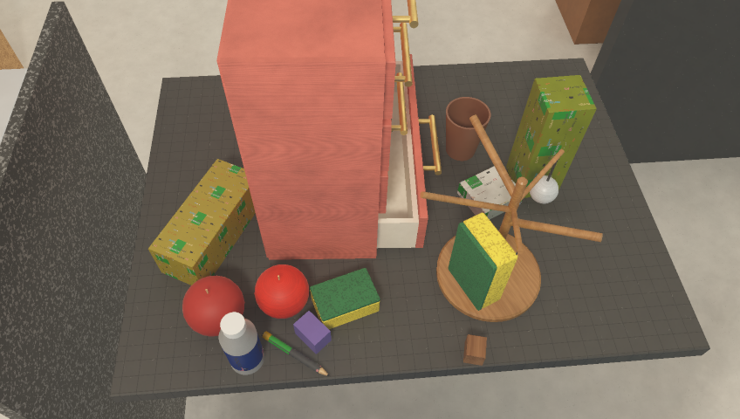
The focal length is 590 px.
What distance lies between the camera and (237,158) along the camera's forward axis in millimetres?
1028

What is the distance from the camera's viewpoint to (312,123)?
664 millimetres

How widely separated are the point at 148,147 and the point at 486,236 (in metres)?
1.73

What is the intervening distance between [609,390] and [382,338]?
1086mm

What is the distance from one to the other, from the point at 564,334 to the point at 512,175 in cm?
28.3

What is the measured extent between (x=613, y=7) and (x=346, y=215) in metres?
2.00

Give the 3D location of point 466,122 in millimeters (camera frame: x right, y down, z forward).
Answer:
(169, -152, 1028)

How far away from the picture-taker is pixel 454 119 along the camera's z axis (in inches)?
40.06

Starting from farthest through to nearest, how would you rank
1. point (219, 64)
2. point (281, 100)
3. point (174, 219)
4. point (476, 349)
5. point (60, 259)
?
point (60, 259) > point (174, 219) > point (476, 349) > point (281, 100) > point (219, 64)

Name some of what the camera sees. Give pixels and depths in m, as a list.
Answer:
- pen (294,353): 0.815 m
- ball (544,190): 0.811 m
- box (485,191): 0.957 m
- block (475,349): 0.802 m

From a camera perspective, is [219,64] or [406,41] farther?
[406,41]

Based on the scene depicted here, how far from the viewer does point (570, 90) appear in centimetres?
84.4

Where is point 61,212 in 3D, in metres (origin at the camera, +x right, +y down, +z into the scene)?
(-0.496, 0.005, 0.943)

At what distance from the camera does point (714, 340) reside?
173.5cm

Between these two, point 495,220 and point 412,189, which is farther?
point 495,220

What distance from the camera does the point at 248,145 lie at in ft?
2.27

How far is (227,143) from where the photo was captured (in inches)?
41.21

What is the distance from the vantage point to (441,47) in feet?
8.10
